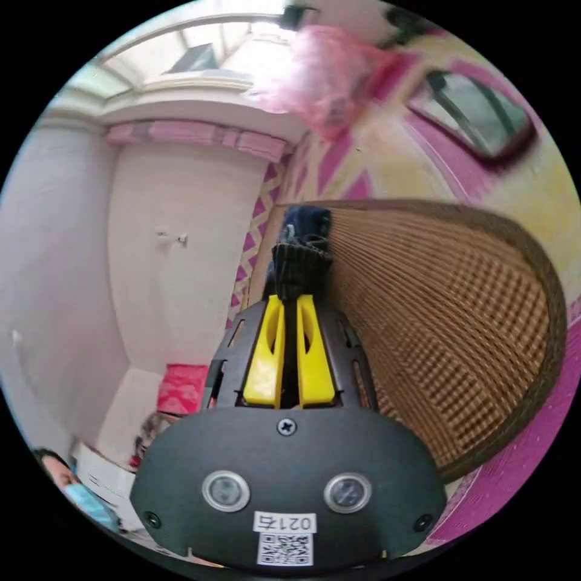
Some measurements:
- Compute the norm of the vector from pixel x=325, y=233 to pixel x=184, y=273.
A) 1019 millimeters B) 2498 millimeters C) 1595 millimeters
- B
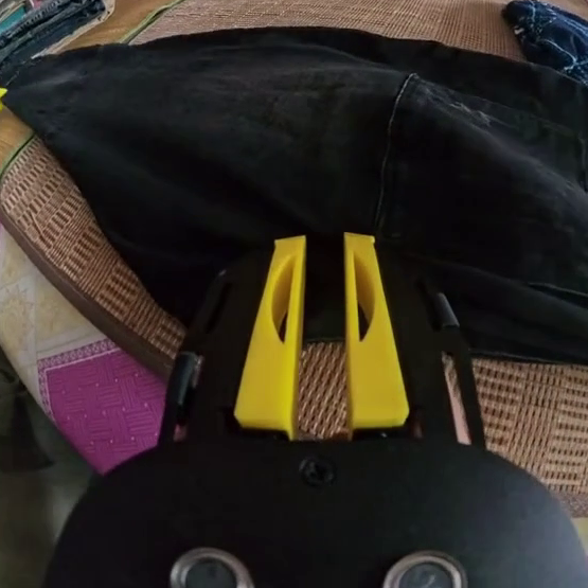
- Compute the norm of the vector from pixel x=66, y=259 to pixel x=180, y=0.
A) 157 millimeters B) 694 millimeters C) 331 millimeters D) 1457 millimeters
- B
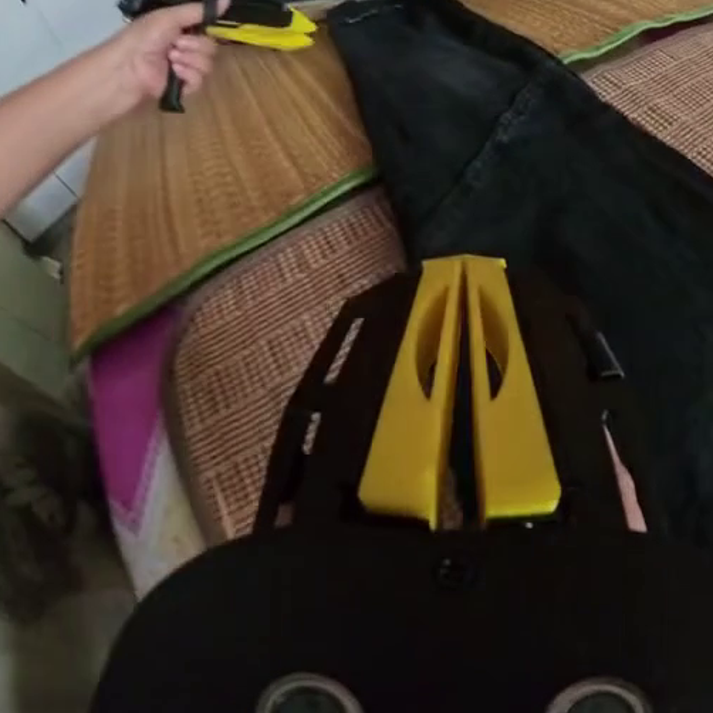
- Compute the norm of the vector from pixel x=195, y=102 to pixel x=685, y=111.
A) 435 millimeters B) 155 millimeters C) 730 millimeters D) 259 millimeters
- C
